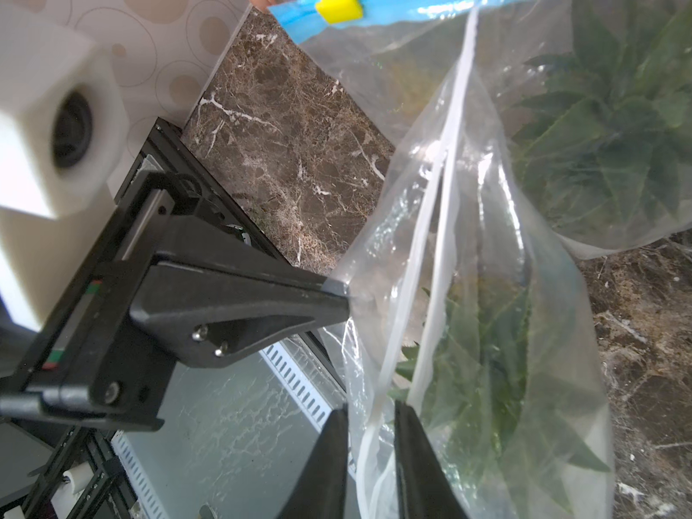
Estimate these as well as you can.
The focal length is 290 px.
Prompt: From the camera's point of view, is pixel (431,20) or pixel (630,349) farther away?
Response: pixel (630,349)

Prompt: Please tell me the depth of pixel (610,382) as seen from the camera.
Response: 27.6 cm

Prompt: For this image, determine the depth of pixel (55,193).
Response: 7.7 cm

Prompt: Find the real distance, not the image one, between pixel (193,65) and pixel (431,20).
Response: 63.3 cm

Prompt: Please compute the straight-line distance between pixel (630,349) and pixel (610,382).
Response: 3.8 cm

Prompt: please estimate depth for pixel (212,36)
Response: 56.2 cm

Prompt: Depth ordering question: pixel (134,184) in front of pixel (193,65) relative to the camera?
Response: yes

